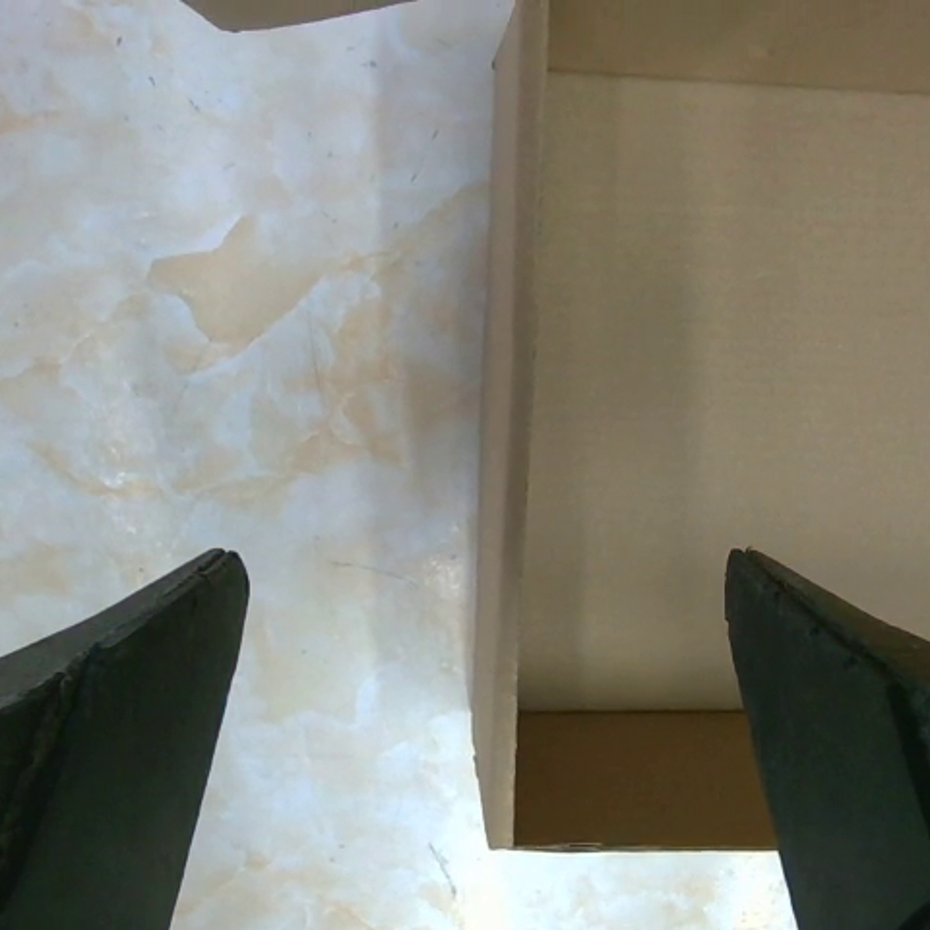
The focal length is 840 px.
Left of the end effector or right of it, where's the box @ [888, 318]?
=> right
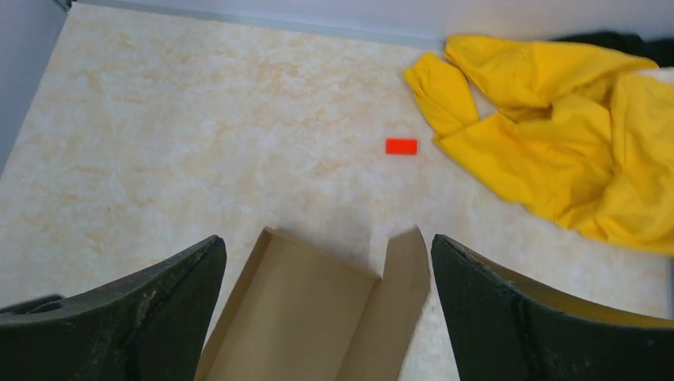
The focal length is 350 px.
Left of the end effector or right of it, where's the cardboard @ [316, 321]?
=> left
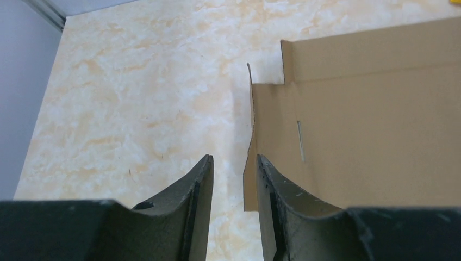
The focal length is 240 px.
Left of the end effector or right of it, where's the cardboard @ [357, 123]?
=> right
